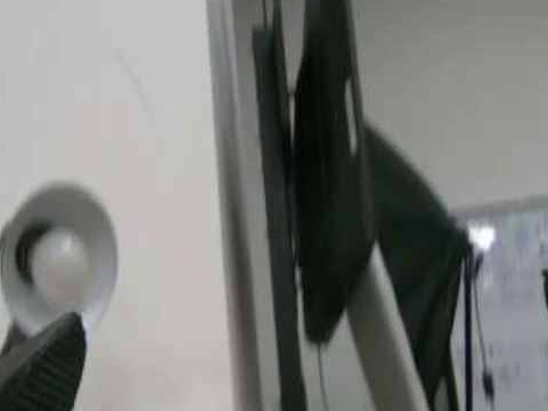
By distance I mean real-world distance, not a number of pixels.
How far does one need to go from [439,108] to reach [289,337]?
2.296 meters

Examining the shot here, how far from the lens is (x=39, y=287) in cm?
54.4

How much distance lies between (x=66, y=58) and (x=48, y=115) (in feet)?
0.257

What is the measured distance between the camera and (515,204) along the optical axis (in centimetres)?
273.8

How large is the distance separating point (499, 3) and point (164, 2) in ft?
8.858

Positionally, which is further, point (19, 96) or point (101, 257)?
point (19, 96)

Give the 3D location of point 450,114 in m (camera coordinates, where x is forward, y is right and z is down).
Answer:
(2.992, 0.941, -0.356)

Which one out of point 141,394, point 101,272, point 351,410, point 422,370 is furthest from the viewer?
point 351,410

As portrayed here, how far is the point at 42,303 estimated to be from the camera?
0.550 m

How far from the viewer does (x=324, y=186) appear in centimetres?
91.5

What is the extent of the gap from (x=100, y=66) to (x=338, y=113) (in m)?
0.389

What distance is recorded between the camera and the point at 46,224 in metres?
0.565

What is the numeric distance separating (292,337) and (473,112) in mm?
2350

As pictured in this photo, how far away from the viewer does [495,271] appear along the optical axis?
263.7 centimetres

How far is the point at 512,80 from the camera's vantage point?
3.029 m

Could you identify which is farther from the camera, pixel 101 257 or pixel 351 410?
pixel 351 410

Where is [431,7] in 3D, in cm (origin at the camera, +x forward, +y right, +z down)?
(316.3, 87.7, -82.0)

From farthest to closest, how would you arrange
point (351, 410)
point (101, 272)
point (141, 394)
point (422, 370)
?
point (351, 410) > point (422, 370) > point (141, 394) > point (101, 272)

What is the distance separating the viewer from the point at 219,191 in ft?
2.878

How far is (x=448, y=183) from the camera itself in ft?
9.472

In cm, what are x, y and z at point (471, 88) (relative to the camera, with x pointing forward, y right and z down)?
(302.7, 106.0, -46.5)

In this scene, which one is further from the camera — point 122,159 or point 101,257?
point 122,159

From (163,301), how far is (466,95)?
2.559m
